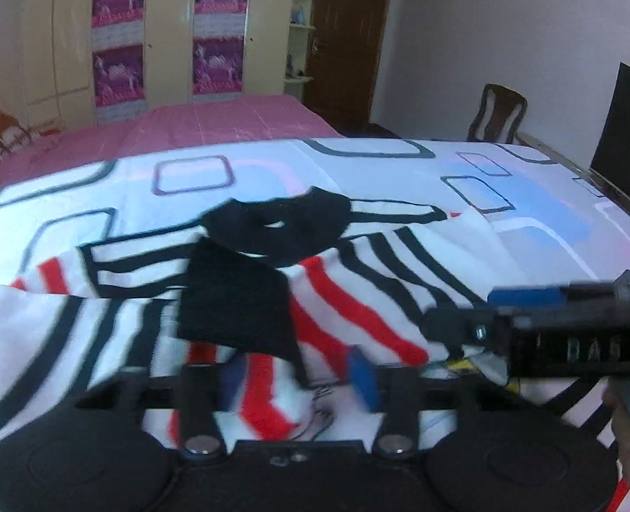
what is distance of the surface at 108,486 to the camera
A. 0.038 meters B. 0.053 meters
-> A. 0.038 meters
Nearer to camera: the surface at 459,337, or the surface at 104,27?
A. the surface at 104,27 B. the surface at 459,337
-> B. the surface at 459,337
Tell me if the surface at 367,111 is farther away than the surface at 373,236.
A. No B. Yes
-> B. Yes
